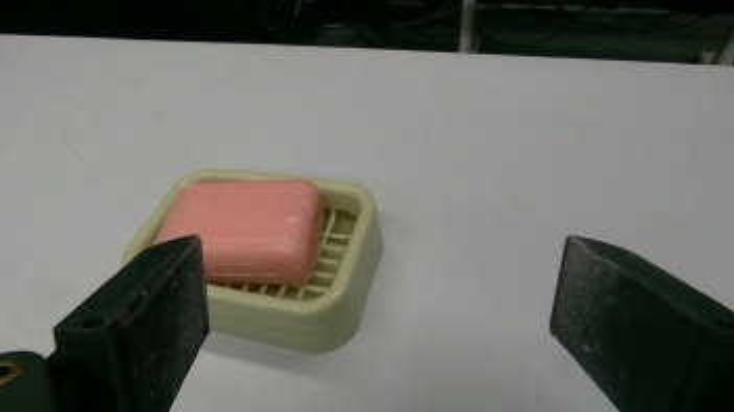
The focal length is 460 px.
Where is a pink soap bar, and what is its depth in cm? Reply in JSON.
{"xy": [256, 218], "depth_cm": 21.8}
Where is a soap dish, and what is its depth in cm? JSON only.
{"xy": [304, 318], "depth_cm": 19.9}
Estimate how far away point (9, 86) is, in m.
0.456
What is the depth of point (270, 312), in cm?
20.2
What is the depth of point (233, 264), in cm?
21.1
